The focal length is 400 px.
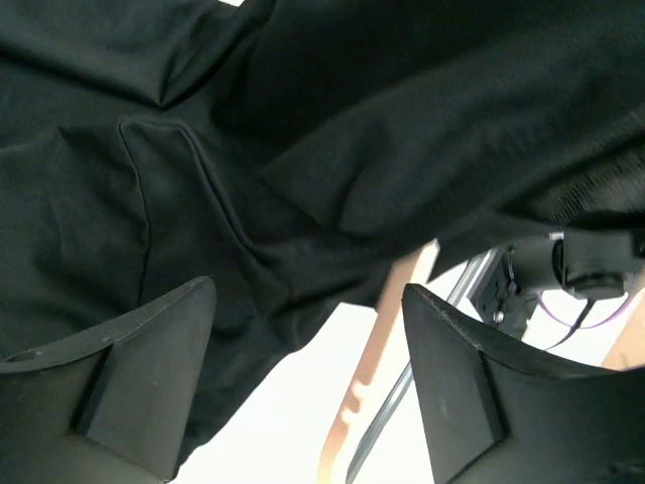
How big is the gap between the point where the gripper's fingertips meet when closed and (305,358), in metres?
0.19

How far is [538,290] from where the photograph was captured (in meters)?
0.48

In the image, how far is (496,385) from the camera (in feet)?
0.23

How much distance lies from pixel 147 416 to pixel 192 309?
3.9 cm

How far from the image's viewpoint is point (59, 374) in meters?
0.07

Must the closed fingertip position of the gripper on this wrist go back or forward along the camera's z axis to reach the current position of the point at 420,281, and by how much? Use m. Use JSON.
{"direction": "forward", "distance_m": 0.023}

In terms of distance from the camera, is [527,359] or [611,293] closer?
[527,359]

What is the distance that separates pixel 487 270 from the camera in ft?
1.55

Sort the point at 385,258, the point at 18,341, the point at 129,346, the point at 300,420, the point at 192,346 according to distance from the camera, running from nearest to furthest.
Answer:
the point at 129,346 < the point at 192,346 < the point at 385,258 < the point at 18,341 < the point at 300,420

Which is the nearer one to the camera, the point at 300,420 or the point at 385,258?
the point at 385,258

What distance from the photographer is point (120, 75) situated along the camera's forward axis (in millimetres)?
243

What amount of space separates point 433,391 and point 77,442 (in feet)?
0.27

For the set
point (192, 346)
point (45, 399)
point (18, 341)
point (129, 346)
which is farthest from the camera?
point (18, 341)

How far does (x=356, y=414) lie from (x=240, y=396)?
3.71 inches

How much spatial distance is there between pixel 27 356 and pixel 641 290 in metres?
0.49

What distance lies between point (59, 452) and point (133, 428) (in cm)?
2.3

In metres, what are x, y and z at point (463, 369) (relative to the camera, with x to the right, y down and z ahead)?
(0.030, 0.027, 0.085)

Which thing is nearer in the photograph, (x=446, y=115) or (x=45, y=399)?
(x=45, y=399)

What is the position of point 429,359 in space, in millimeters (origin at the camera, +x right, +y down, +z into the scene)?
(30, 32, 111)

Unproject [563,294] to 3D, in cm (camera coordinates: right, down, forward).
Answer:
(31.8, 6.5, 51.7)

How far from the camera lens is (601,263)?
0.39 m

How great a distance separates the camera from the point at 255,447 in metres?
0.29

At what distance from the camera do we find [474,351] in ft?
0.27

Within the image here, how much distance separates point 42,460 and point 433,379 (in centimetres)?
8.8

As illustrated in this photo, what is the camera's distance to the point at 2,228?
205 millimetres

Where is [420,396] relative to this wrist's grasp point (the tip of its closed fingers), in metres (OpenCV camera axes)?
(0.036, 0.030, -0.028)

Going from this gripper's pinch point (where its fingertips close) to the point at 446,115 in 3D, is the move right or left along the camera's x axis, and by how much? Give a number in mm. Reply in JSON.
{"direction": "right", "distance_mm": 49}
